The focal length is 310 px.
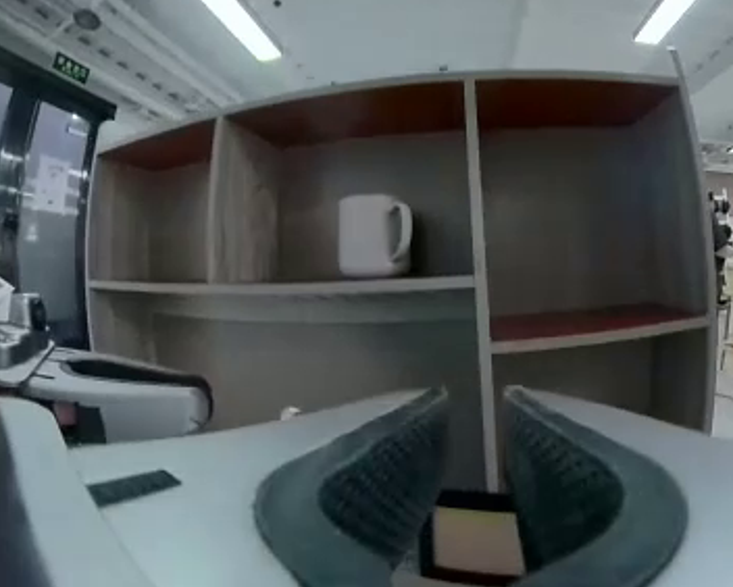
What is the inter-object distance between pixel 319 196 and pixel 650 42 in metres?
2.49

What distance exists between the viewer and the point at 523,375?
1.322ft

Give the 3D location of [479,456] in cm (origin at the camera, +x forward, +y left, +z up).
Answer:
(43.6, -15.3, -25.1)

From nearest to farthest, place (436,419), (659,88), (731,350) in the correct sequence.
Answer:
(436,419), (659,88), (731,350)

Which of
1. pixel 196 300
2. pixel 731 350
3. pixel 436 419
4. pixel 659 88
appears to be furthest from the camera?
pixel 731 350

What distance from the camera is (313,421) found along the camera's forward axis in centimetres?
9.1

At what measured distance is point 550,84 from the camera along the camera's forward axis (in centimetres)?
24.6

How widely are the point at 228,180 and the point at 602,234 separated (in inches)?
19.97

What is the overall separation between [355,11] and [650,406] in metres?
2.82

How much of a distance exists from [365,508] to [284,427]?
0.03m

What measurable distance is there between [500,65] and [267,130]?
302.3 cm

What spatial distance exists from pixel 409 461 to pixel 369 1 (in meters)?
2.70

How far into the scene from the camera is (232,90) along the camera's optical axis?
2.99m

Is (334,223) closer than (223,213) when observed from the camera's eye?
No

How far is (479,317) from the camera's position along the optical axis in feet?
0.94

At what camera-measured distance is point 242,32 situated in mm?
1611

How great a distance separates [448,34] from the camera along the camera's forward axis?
2.01 m

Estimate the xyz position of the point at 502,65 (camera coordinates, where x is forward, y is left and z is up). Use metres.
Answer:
(2.304, -1.175, 2.184)

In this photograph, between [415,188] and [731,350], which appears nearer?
[415,188]

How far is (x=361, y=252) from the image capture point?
0.36 m

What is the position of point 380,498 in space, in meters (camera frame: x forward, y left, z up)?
(0.085, -0.001, -0.057)

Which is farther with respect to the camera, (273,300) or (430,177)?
(273,300)

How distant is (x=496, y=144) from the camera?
382 mm
